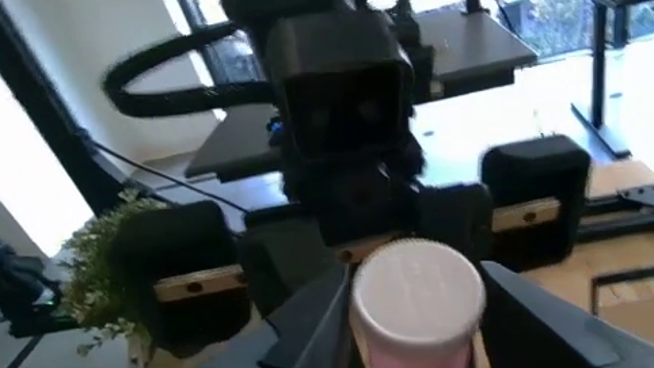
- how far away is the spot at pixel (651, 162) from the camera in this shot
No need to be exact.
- Roughly 1.99 meters.
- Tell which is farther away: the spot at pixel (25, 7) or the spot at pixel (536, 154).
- That's the spot at pixel (25, 7).
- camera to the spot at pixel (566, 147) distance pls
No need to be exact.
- About 0.18 meters from the camera.
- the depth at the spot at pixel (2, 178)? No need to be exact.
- That's 2.67 meters.
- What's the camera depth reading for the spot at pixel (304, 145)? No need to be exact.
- Around 0.17 meters.
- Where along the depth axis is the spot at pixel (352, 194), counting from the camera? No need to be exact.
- 0.17 meters, roughly.
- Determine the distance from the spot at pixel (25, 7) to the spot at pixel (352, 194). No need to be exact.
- ~3.67 meters
